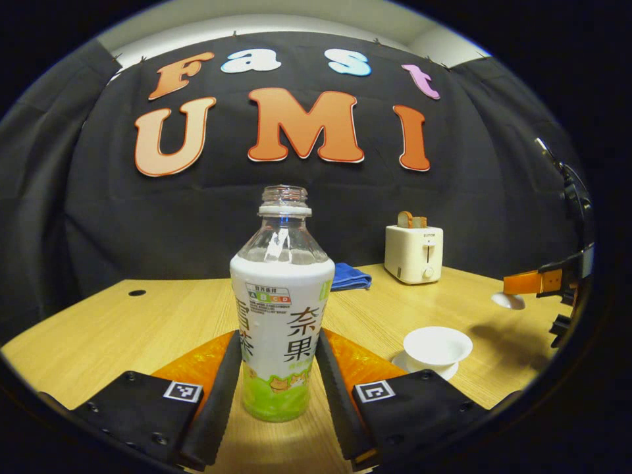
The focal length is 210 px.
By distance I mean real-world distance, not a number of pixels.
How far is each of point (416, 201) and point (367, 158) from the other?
26.7 centimetres

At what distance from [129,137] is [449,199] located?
1.294 metres

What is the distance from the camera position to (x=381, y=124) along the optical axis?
0.638 metres

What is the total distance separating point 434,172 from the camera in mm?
734

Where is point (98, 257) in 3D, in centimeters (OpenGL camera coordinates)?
(-78.4, -8.1, -45.3)

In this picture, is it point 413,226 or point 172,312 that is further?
point 413,226

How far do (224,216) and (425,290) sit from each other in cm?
62.0

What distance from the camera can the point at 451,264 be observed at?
814mm

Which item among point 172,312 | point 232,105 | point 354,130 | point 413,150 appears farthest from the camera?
point 413,150

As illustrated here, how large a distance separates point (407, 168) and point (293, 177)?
17.03 inches

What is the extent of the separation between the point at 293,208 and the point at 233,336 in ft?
0.337

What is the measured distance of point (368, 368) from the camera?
8.7 centimetres

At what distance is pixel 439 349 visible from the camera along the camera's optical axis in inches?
6.53

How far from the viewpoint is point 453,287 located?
480 mm

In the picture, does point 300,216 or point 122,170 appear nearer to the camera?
point 300,216

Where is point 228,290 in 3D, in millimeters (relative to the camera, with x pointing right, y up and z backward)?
(-237, -170, -528)

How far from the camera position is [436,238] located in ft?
1.661

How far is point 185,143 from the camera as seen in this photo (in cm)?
50.3

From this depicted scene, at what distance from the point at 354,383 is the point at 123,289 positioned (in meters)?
0.711

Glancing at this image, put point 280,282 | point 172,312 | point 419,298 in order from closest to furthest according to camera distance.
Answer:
point 280,282 < point 172,312 < point 419,298

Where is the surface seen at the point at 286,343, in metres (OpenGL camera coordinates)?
(-0.014, -0.065, -0.100)

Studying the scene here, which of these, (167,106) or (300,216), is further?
(167,106)

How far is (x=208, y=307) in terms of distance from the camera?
40.5 centimetres
